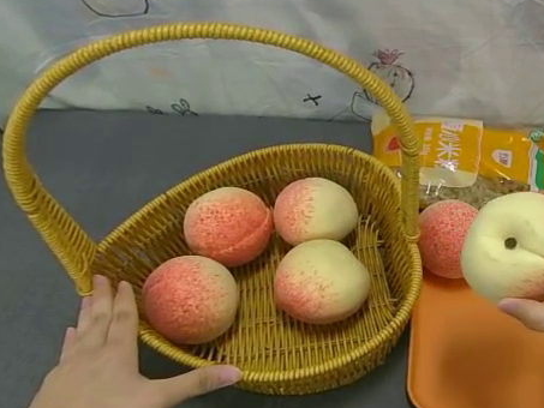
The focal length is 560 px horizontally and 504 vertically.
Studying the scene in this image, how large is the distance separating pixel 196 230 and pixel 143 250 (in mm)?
57

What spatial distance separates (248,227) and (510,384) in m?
0.263

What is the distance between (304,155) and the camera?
552 millimetres

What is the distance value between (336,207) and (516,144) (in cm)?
22.3

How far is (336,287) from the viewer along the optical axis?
0.443 metres

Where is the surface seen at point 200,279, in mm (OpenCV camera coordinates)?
(-53, 65, 464)

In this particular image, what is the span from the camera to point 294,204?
19.64 inches

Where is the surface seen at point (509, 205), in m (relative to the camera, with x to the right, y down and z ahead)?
(0.133, 0.001, 0.300)

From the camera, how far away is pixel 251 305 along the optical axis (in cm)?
52.2

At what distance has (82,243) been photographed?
46.6 centimetres

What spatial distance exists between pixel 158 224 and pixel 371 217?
7.52 inches

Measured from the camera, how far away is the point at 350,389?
1.488ft

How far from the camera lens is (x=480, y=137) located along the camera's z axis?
0.575 metres

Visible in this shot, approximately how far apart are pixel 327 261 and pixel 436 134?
0.734 ft

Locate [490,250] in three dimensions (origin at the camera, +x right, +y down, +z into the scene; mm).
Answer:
(119, 29, 294)

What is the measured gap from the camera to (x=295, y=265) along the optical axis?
0.459m

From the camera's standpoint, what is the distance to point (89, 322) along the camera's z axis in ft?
1.421
